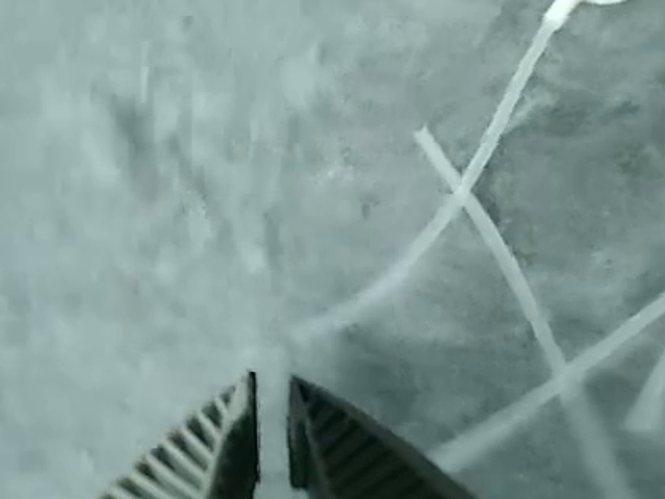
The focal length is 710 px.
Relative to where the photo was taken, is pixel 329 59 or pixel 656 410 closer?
pixel 656 410

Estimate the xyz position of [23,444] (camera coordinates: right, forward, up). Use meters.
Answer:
(-0.070, 0.159, -0.044)

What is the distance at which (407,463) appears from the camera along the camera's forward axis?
0.104 m

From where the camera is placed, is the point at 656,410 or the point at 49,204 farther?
the point at 49,204

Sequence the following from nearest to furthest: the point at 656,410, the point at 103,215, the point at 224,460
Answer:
1. the point at 224,460
2. the point at 656,410
3. the point at 103,215

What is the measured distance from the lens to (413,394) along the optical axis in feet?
0.489

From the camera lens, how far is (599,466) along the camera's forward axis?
14.0 cm

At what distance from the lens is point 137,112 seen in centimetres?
17.6

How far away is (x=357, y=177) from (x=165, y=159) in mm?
46

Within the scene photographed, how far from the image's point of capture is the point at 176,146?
172 mm

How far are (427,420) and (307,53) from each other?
90 mm

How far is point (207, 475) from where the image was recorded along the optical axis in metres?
0.101

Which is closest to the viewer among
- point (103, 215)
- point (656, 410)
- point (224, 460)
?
point (224, 460)

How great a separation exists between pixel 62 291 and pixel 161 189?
33 millimetres

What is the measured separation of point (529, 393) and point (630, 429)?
0.067 ft

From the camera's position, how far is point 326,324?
0.511 ft

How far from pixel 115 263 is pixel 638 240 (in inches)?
4.57

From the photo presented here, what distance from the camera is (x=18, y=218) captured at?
174 mm

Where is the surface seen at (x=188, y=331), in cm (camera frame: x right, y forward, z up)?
(-3.3, 16.0, -1.8)

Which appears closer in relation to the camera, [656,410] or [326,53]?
[656,410]

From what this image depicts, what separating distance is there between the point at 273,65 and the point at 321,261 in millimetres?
49

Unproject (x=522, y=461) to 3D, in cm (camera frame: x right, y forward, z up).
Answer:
(3.9, 14.2, -4.3)

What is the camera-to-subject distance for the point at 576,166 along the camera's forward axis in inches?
6.17
